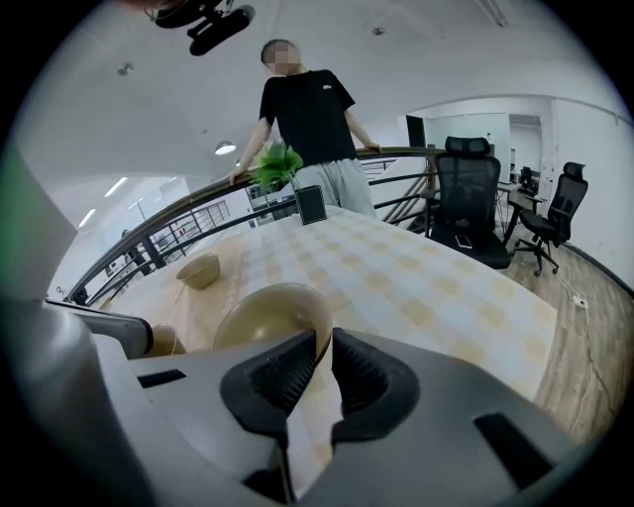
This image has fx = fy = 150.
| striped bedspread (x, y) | can't see any striped bedspread |
| black shirt pixel | 308,115 |
| viewer distance to point 374,148 | 83 centimeters |
| the potted plant camera range | 37 centimeters |
| point 335,288 camera range | 22 centimeters |
